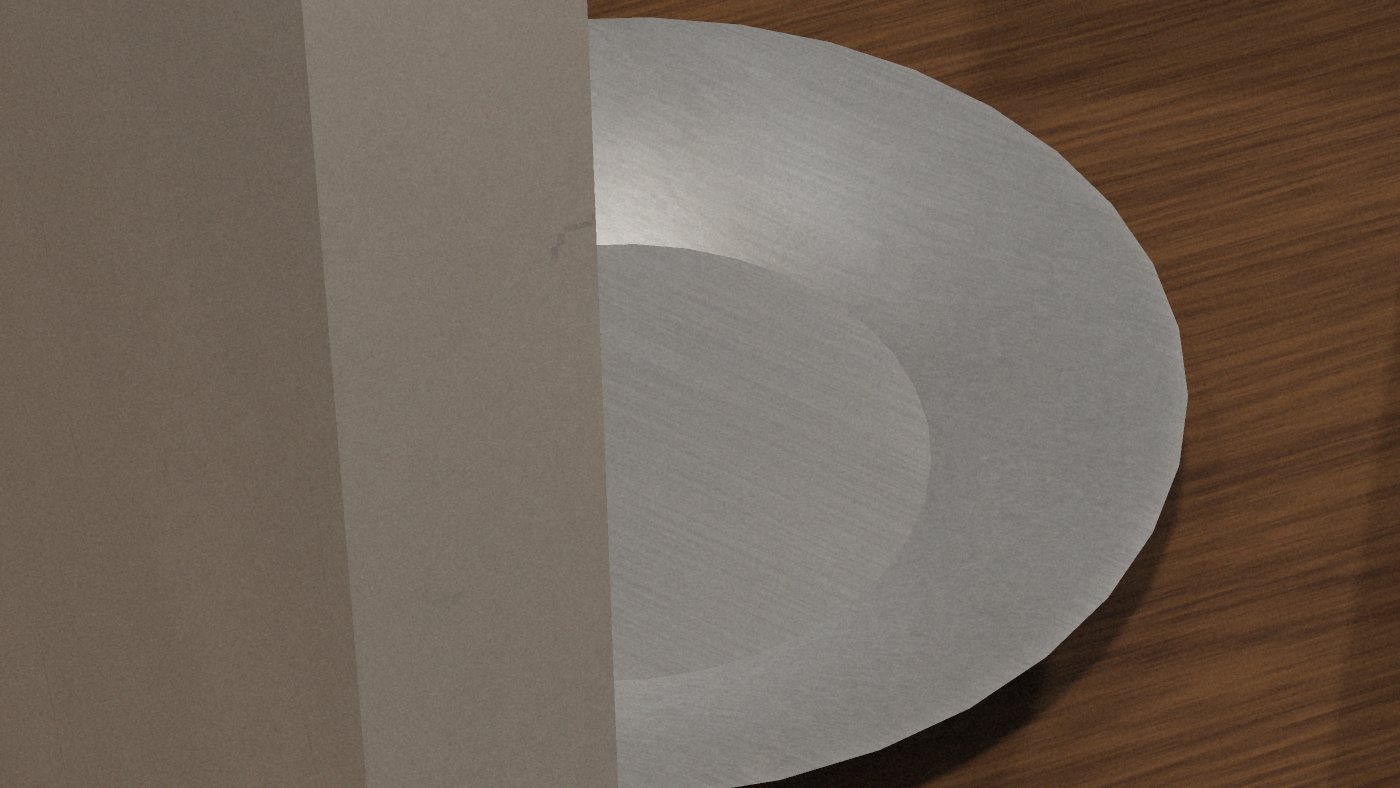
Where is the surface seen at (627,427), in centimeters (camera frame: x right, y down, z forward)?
(-0.9, 0.4, 73.5)

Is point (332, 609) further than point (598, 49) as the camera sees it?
No

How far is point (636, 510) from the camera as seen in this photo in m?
0.723

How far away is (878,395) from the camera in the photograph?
73.8 centimetres

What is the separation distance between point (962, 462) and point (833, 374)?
25mm

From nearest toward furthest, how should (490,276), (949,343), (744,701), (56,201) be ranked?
(490,276)
(56,201)
(744,701)
(949,343)

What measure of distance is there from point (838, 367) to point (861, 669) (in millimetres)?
64

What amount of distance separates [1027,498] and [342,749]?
290 millimetres

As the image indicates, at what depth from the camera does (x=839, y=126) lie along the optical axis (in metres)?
0.763

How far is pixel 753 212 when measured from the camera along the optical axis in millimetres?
760

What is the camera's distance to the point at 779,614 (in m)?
0.709

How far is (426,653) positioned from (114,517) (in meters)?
0.094

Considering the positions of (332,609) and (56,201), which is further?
(56,201)

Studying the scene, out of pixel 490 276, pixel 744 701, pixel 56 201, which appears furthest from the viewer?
pixel 744 701

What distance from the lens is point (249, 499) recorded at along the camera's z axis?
441 millimetres

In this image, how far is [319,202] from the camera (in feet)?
1.269

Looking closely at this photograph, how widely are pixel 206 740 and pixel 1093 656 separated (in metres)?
0.236

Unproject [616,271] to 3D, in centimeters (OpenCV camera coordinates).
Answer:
(-1.1, -1.6, 75.7)

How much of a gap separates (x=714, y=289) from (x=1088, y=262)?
51 millimetres

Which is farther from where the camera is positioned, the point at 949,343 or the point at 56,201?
the point at 949,343

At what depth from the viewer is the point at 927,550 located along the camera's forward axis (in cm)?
71.4

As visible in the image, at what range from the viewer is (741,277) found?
0.756 meters

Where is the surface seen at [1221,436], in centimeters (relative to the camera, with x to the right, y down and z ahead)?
(6.8, 0.6, 73.7)
